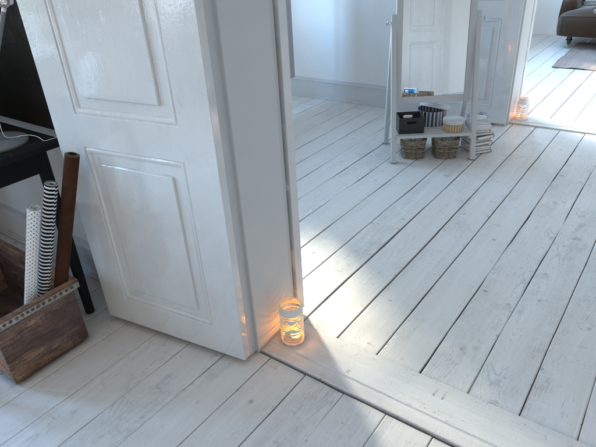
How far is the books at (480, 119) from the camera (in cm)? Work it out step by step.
Opposite edges: (466, 119), (490, 120)
Physical size ≈ 16.0 cm
Size in pixels = sqrt((490 - 466)^2 + (120 - 119)^2) = 24 px
Focal length ≈ 520 px
Depth = focal length * physical size / size in pixels = 520 * 16.0 / 24 = 346.7 cm
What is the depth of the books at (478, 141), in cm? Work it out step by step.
Opposite edges: (460, 142), (492, 141)
Physical size ≈ 21.6 cm
Size in pixels = sqrt((492 - 460)^2 + (142 - 141)^2) = 32 px
Depth = focal length * physical size / size in pixels = 520 * 21.6 / 32 = 351.0 cm
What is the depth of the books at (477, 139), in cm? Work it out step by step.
Opposite edges: (461, 138), (492, 137)
Physical size ≈ 21.6 cm
Size in pixels = sqrt((492 - 461)^2 + (138 - 137)^2) = 31 px
Depth = focal length * physical size / size in pixels = 520 * 21.6 / 31 = 362.3 cm
